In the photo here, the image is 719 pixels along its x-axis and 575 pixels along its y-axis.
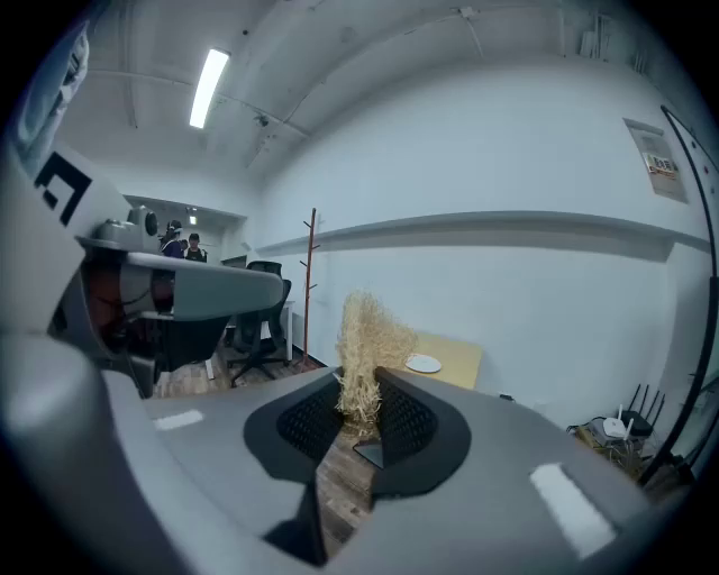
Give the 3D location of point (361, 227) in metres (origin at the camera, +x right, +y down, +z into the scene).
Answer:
(-0.001, -0.462, 1.337)

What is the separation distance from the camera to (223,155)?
2269mm

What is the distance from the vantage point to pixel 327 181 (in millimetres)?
1584

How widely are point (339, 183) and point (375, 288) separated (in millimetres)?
1039

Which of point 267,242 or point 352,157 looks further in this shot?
point 267,242

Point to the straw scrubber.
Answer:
(370, 341)

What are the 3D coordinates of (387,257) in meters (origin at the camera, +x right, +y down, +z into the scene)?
(0.201, -0.207, 1.302)

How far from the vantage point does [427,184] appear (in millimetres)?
937

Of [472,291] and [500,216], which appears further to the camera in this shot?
[472,291]

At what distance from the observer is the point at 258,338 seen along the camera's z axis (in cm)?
129.4

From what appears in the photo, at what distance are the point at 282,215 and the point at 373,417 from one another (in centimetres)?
267.9

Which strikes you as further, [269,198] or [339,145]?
[269,198]

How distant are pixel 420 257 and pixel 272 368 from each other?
6.104ft

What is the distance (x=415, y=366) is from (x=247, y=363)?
5.257 ft

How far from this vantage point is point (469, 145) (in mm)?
742

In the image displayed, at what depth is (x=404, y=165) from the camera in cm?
103.5

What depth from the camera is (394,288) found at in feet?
4.11

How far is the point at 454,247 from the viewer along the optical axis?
0.98m
